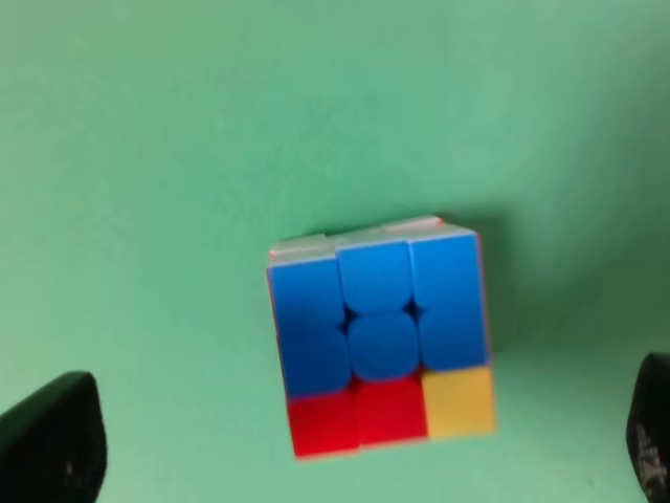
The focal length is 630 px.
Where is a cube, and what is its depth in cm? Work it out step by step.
Pixel: (379, 333)
Edge pixels: (280, 348), (486, 320)
Span in the image = sqrt((486 - 280)^2 + (348 - 320)^2) = 208 px
True span ≈ 5.7 cm
Depth = focal length * true span / span in the image = 630 * 5.7 / 208 = 17.3 cm
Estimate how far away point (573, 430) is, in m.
0.239
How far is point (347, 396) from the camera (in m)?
0.177
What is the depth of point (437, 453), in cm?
23.9
